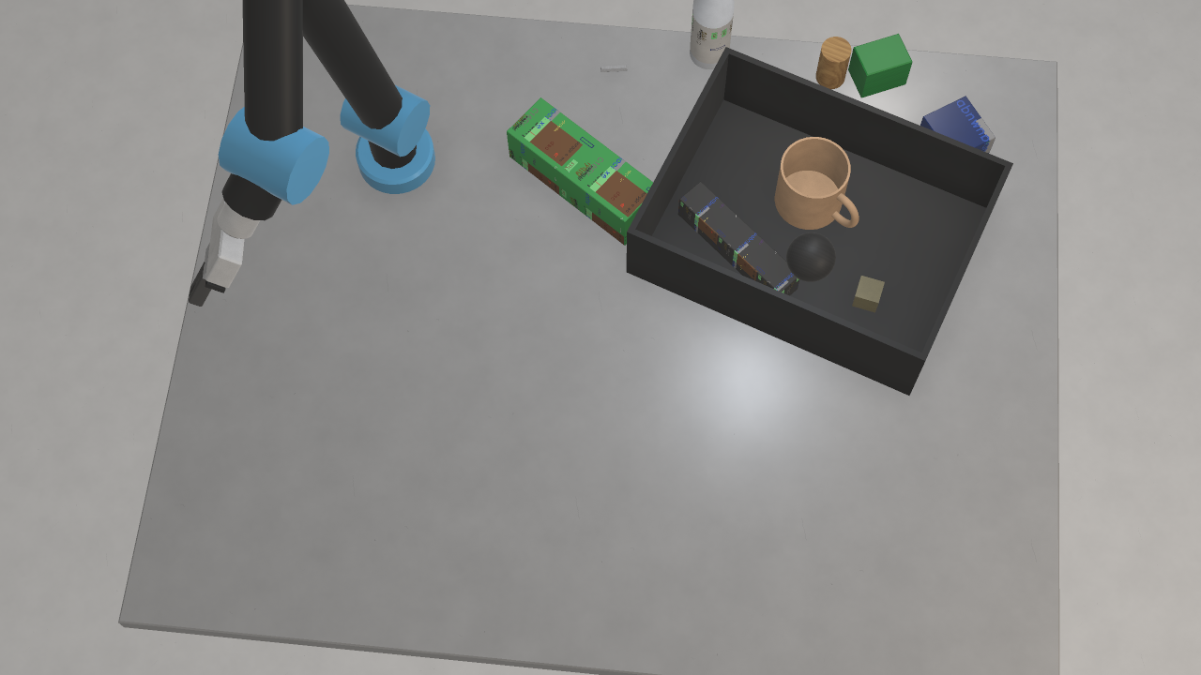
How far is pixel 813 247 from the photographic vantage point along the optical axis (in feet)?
6.861

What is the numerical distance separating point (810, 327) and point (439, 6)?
1340 millimetres

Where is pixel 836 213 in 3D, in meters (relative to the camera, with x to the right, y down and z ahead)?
(0.310, -0.163, 2.195)

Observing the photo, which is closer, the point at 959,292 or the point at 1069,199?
the point at 959,292

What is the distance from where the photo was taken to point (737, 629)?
2.014m

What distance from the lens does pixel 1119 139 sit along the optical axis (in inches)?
118.56

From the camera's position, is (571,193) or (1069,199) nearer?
(571,193)

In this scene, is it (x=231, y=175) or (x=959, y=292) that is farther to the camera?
(x=959, y=292)

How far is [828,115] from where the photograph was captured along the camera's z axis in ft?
7.239

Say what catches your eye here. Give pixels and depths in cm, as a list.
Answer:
- mug (814, 185): 223.7 cm

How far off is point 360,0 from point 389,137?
1.112 m

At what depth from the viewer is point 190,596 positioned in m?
2.036

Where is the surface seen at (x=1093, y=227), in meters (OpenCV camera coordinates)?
(0.869, -0.194, 2.944)

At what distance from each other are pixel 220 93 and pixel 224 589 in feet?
4.260

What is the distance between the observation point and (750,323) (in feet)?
7.085

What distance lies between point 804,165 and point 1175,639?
41.39 inches

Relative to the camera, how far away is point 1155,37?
309.3 cm

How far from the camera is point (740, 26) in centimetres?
311.1
